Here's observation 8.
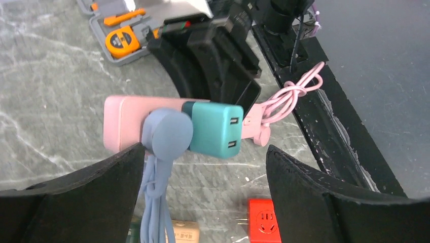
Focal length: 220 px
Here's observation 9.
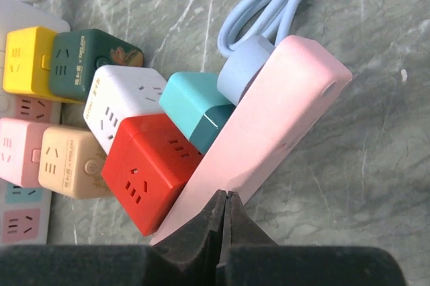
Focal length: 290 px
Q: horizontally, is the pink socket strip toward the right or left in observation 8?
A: Left
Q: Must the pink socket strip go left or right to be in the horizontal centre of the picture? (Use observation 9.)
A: Left
